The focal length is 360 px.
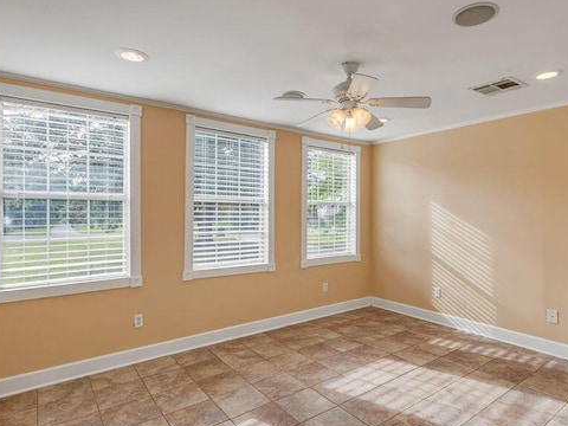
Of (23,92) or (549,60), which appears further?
(23,92)

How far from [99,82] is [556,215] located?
4.42m

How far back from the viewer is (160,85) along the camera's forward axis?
3.20 meters

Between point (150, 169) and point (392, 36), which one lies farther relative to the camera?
point (150, 169)

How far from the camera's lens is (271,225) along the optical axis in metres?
4.46

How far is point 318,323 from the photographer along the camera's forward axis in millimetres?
4635

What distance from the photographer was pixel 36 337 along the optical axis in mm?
3130

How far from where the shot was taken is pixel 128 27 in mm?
2214

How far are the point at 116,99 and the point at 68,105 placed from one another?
0.39 meters

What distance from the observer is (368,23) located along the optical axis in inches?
80.6

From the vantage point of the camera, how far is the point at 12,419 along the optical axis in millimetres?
2659

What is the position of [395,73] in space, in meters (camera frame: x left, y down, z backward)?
(-0.87, -1.08, -2.75)

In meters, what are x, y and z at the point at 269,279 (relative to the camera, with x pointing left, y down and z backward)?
(0.17, 0.82, -4.46)

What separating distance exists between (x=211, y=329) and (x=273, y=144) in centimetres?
224

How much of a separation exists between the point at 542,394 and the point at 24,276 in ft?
13.9

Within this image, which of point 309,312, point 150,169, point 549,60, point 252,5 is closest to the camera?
point 252,5

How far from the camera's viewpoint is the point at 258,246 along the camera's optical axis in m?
4.42

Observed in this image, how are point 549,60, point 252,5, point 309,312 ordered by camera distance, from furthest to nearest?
1. point 309,312
2. point 549,60
3. point 252,5

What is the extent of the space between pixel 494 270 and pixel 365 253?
1.89 m

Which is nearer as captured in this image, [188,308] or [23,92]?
[23,92]

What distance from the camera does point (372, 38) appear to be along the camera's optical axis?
2.22m

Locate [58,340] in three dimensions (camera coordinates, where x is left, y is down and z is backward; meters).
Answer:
(1.89, 1.07, -3.22)

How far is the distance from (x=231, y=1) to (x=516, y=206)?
3506 millimetres
